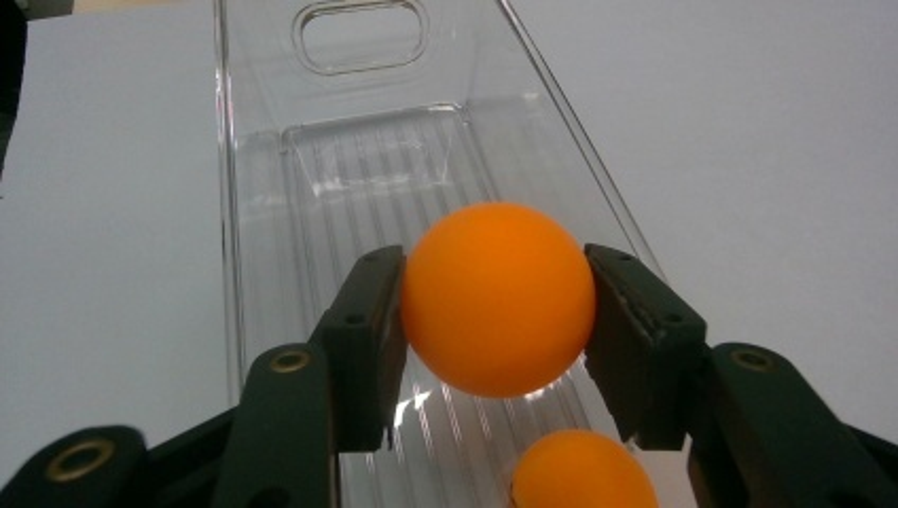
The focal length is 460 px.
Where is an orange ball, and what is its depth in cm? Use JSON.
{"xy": [496, 307], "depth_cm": 7.5}
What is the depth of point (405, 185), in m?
0.210
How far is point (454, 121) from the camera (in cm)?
23.0
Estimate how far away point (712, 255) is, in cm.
20.1
